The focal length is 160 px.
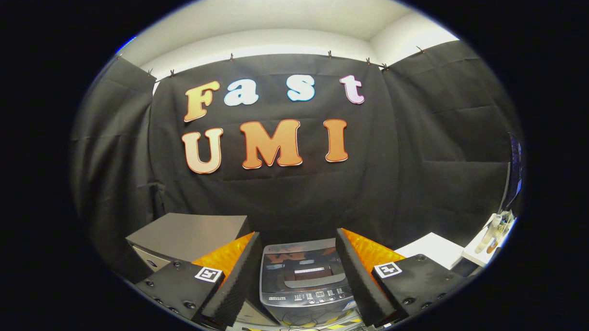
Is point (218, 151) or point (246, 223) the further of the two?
point (218, 151)

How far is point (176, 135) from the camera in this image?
828 millimetres

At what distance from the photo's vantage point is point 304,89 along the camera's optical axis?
950 mm

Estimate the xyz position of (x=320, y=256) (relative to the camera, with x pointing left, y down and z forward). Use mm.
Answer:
(-112, 467, 574)

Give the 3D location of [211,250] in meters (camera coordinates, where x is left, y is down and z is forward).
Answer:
(0.233, 0.270, 0.323)

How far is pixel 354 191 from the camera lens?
992mm

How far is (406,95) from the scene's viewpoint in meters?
0.85

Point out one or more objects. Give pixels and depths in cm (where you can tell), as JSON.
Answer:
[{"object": "control panel", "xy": [317, 296]}, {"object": "grey box-like appliance", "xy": [186, 234]}, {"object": "dark screen", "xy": [514, 172]}, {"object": "grey top-loading washing machine", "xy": [305, 278], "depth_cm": 44.5}]

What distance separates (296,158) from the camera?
0.94 m

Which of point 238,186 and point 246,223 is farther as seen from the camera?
point 238,186

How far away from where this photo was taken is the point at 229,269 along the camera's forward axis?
0.07 meters

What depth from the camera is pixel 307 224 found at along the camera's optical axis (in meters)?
0.95

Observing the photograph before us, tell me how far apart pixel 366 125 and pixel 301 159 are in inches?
21.69

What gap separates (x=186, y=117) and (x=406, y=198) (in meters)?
1.76

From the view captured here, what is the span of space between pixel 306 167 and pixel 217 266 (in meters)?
0.89

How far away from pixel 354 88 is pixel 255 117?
0.78 metres

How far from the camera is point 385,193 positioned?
1.01 m

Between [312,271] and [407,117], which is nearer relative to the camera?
[312,271]
